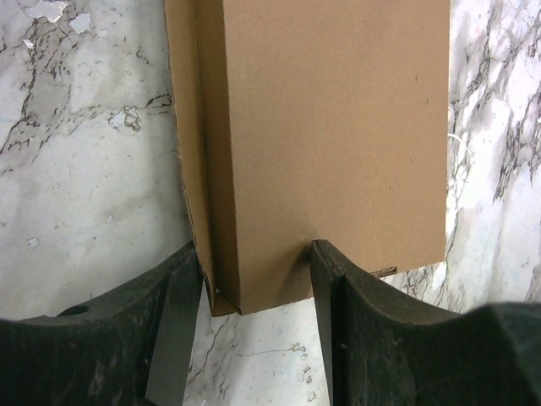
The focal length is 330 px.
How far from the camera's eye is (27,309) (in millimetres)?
130

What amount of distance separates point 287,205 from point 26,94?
10.9 cm

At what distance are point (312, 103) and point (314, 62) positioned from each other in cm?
1.7

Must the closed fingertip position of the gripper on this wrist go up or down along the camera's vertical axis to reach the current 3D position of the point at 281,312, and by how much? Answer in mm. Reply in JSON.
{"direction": "down", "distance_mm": 42}

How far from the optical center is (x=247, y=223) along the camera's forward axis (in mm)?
134

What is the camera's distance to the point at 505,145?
0.27 metres

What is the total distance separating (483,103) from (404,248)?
6.00 inches

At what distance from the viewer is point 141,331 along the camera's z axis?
0.247 feet

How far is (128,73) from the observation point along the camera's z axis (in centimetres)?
13.8

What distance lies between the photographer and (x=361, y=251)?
16.3 cm

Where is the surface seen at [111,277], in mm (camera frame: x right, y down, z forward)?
(-70, 31, 143)

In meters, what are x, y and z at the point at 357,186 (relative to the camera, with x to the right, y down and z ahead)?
(0.041, -0.009, 0.158)

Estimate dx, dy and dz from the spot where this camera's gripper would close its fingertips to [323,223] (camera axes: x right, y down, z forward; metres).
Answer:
(0.030, -0.010, 0.002)

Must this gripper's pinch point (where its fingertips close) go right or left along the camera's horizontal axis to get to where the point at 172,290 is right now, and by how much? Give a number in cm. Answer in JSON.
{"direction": "left", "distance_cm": 2.2}

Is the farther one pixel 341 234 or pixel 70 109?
pixel 341 234

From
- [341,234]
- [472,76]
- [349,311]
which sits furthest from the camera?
[472,76]

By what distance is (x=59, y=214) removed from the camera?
0.13 meters

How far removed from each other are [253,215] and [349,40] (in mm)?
89

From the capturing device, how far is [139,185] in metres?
0.14

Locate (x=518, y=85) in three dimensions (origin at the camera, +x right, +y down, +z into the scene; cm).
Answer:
(20.1, -9.6, 26.7)

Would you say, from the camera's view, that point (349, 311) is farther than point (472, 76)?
No

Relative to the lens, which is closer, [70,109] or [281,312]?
[70,109]

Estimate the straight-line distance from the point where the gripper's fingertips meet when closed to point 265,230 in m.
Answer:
0.01

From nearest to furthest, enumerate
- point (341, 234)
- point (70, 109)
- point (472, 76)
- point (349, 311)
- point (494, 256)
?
point (349, 311)
point (70, 109)
point (341, 234)
point (472, 76)
point (494, 256)

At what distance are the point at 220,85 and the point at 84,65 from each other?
5.5 centimetres

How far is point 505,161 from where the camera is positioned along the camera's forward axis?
0.27 metres

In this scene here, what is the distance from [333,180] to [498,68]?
0.660 ft
